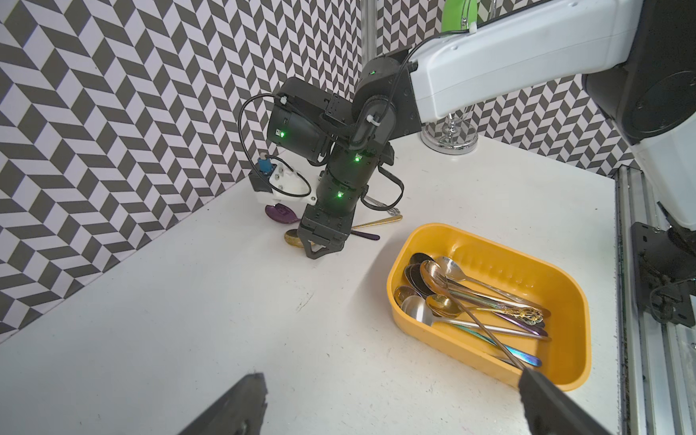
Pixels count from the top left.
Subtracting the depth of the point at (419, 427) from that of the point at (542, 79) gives -7 centimetres.
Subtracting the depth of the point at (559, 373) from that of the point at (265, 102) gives 30 centimetres.
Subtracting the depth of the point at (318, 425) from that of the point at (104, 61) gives 8 centimetres.
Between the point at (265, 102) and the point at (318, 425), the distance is 55 centimetres.
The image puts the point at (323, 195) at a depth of 37 centimetres.
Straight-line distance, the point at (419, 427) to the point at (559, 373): 17 centimetres.
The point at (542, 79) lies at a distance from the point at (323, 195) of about 26 centimetres.
